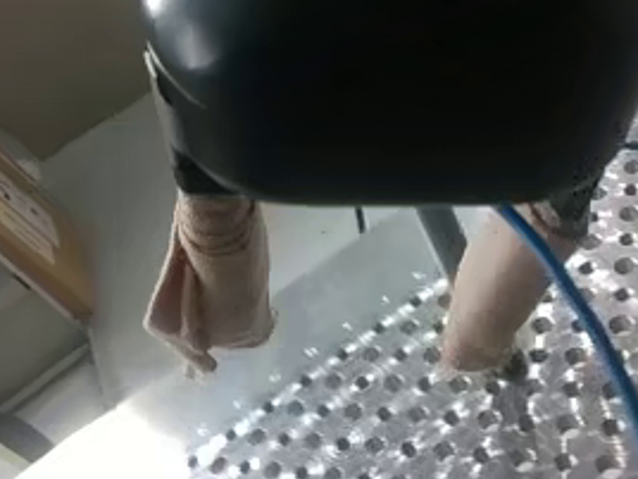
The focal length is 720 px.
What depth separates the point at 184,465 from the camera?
1.024 feet

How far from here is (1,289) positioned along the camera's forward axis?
1.426m

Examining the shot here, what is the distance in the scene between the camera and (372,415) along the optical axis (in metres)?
0.287

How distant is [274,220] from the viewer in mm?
1586

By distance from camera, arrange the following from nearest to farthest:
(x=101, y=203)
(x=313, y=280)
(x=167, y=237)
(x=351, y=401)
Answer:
(x=351, y=401) → (x=313, y=280) → (x=167, y=237) → (x=101, y=203)

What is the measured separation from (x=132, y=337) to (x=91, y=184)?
2.330ft

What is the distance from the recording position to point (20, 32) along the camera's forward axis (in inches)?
84.20

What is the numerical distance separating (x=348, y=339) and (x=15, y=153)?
1.970 m

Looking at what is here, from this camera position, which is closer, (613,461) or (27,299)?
(613,461)

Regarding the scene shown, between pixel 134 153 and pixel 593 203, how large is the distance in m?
1.907

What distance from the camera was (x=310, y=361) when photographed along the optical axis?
32.2 cm

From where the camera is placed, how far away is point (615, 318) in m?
0.270

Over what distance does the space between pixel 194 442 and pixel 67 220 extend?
5.453 feet

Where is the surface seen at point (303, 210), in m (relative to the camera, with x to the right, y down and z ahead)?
(-0.033, -0.062, 1.566)

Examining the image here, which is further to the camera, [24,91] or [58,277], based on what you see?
[24,91]

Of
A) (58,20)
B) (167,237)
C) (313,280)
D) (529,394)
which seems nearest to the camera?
(529,394)

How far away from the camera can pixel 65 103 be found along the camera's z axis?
7.520 feet

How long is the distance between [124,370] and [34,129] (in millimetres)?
1143

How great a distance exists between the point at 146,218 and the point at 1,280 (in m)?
0.455

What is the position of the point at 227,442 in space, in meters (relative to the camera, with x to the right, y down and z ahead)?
(-0.040, 0.088, 0.311)

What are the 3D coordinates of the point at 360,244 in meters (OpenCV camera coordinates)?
(0.021, 0.002, 0.362)

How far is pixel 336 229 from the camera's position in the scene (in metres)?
1.478

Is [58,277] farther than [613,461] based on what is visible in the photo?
Yes
